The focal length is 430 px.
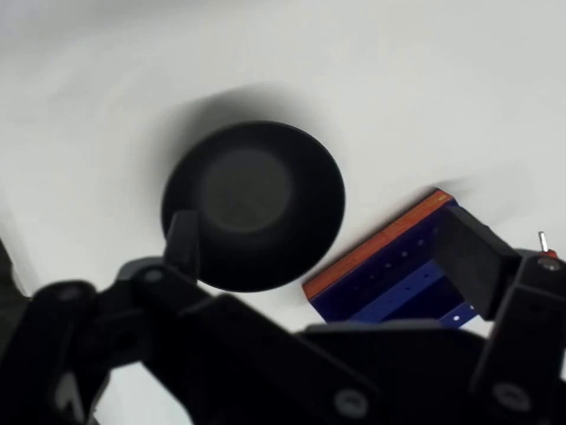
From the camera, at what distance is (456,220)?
0.156 m

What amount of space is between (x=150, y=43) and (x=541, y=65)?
413 mm

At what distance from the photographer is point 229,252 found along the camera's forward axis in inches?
18.70

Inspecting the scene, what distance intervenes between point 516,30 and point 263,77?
0.271 meters

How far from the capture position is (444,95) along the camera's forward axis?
481 millimetres

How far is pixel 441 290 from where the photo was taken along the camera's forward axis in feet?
1.620

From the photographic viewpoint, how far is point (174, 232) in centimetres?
13.6

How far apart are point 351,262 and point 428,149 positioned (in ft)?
0.510

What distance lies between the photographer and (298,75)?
0.444m

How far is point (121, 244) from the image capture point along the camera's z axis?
0.463 metres

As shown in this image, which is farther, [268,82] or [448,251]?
[268,82]

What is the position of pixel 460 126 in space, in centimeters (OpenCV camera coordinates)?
(19.7, -9.6, 49.6)

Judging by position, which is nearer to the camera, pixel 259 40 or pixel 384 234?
pixel 259 40

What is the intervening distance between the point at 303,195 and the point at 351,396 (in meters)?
0.406

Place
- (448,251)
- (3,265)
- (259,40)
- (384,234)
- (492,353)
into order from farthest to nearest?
(3,265), (384,234), (259,40), (448,251), (492,353)

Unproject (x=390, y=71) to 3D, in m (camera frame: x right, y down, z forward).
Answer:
(0.111, -0.147, 0.461)

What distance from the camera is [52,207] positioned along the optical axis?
1.446 feet

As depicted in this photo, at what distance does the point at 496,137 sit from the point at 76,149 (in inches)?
17.92

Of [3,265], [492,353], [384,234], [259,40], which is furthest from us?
[3,265]

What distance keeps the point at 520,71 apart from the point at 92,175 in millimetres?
468

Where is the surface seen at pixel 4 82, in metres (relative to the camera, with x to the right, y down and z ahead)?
(-0.262, -0.122, 0.393)

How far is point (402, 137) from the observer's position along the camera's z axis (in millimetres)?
490
